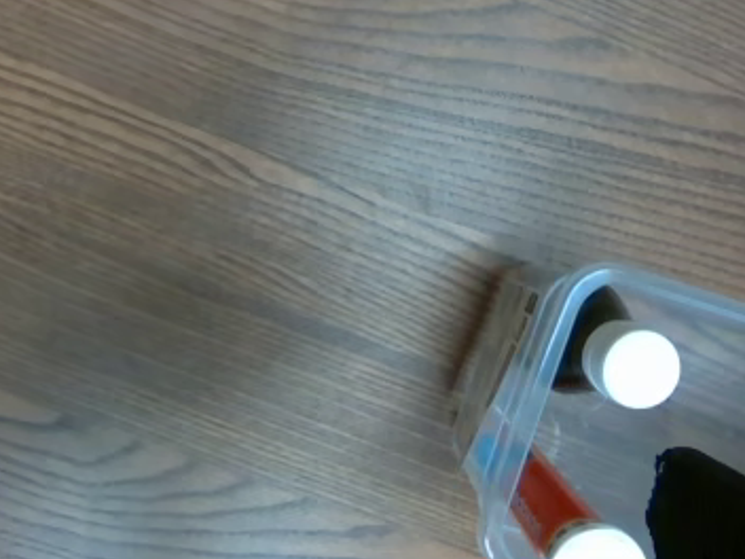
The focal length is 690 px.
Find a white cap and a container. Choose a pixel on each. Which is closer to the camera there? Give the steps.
White cap: pixel (629, 356), depth: about 25.0 cm
Container: pixel (743, 409), depth: about 37.8 cm
Comparison: 25.0 < 37.8
Closer: white cap
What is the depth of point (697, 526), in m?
0.084
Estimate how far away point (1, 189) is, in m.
0.343
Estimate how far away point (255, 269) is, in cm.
35.4
